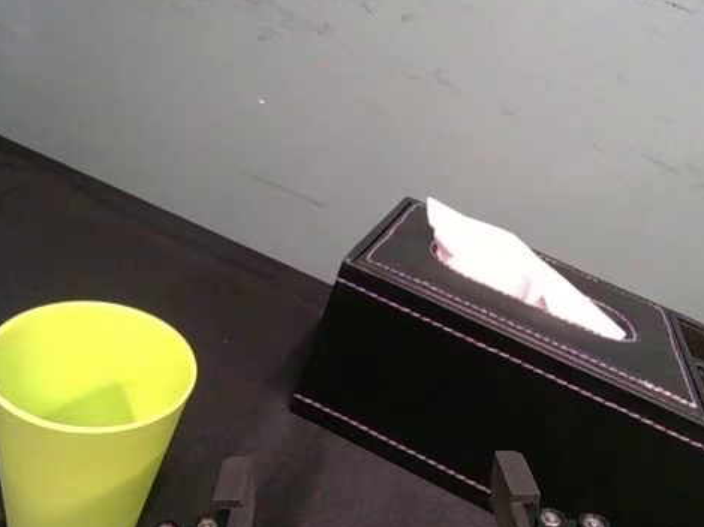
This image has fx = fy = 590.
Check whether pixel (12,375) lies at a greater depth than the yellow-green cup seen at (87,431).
Yes
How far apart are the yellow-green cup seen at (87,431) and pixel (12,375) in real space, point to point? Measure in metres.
0.049
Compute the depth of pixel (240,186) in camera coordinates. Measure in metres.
0.736
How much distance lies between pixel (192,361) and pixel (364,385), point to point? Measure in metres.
0.117
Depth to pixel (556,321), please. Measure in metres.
0.288
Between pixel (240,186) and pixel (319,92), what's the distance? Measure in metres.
0.157
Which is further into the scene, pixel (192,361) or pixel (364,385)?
pixel (364,385)
